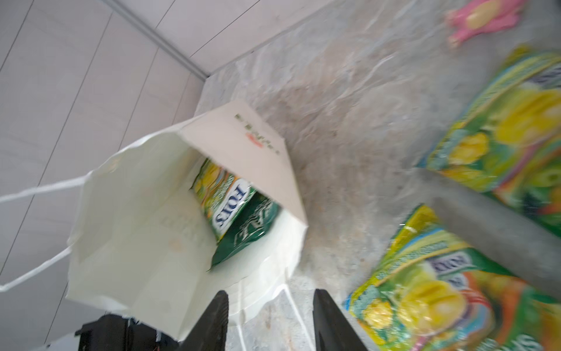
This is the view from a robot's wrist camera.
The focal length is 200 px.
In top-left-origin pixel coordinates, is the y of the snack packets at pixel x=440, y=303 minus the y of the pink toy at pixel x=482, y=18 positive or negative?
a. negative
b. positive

b

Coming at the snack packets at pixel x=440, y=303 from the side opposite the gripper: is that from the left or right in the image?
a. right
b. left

a

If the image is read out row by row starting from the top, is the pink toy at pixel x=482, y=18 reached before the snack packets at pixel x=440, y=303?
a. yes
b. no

a

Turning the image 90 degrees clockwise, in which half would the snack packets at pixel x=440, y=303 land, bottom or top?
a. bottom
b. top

a

